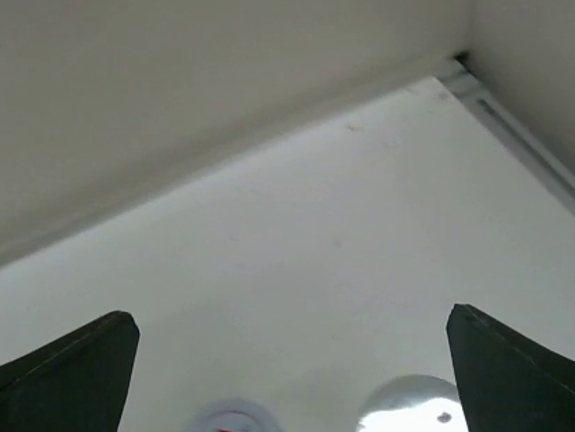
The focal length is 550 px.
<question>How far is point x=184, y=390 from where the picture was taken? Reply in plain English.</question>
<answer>It's roughly 42.1 centimetres from the lens.</answer>
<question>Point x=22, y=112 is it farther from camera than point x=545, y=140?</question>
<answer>No</answer>
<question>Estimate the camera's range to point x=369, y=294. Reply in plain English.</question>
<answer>That's 44.5 centimetres.</answer>
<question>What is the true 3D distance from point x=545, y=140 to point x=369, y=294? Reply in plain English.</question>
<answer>Straight line: 24.5 centimetres.</answer>
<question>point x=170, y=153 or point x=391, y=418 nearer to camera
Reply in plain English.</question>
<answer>Point x=391, y=418, by the look of it.</answer>
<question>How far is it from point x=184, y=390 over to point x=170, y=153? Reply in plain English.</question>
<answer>Just about 23.7 centimetres.</answer>
